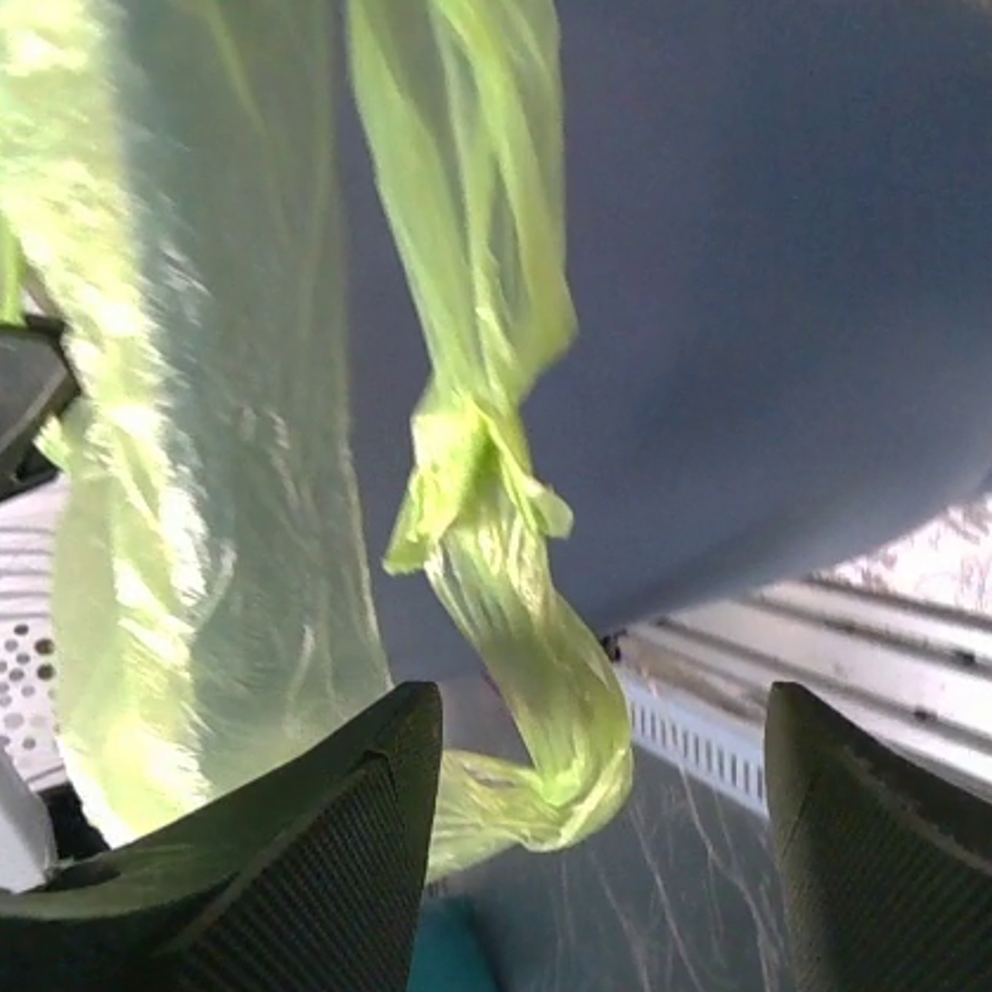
<question>From where this photo was taken, how far away is the trash bag at (155, 178)?
A) 87 millimeters B) 129 millimeters</question>
<answer>B)</answer>
<question>For the trash bag at (155, 178), what's the left/right correction for the gripper?
A) left: 63 millimeters B) right: 63 millimeters</question>
<answer>A)</answer>
